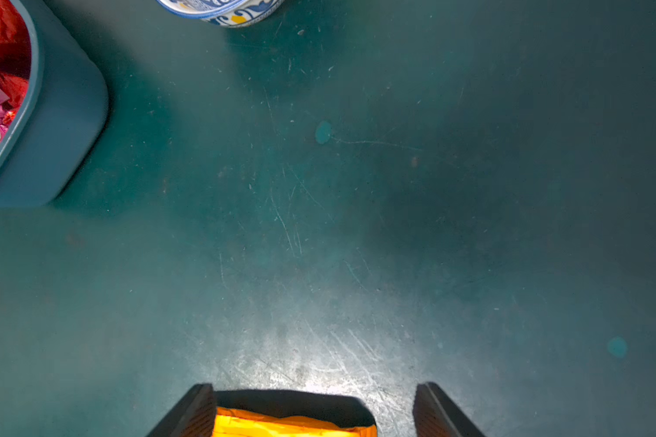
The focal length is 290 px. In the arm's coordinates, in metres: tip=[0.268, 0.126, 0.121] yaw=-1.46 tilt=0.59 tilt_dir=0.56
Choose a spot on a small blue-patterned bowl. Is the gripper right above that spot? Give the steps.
Small blue-patterned bowl: at (188, 2)
Where the gripper would land: (352, 330)
Offset right in the image ≈ -0.104 m
Offset up in the image ≈ 0.210 m
Image right, in the arm's axes = (cos(yaw), sin(yaw)) = (cos(-1.46), sin(-1.46)) = (0.111, -0.994)
Image up, in the arm's axes = (-sin(yaw), cos(yaw)) = (0.994, 0.111)
Move = offset right * image right + offset up * image up = -0.104 * (0.111, -0.994) + 0.210 * (0.994, 0.111) = (0.197, 0.127) m
New position = tip + move = (0.268, 0.126) + (0.197, 0.127) = (0.465, 0.253) m
Length of the move = sqrt(0.197^2 + 0.127^2) = 0.234 m
Lined up (within 0.02 m)? 0.234 >= 0.02, so no
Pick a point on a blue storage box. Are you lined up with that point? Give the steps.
Blue storage box: at (60, 120)
Where the gripper would land: (352, 330)
Offset right in the image ≈ -0.221 m
Offset up in the image ≈ 0.147 m
Image right, in the arm's axes = (cos(yaw), sin(yaw)) = (cos(-1.46), sin(-1.46)) = (0.111, -0.994)
Image up, in the arm's axes = (-sin(yaw), cos(yaw)) = (0.994, 0.111)
Move = offset right * image right + offset up * image up = -0.221 * (0.111, -0.994) + 0.147 * (0.994, 0.111) = (0.122, 0.236) m
New position = tip + move = (0.268, 0.126) + (0.122, 0.236) = (0.390, 0.362) m
Length of the move = sqrt(0.122^2 + 0.236^2) = 0.266 m
Lined up (within 0.02 m)? 0.266 >= 0.02, so no
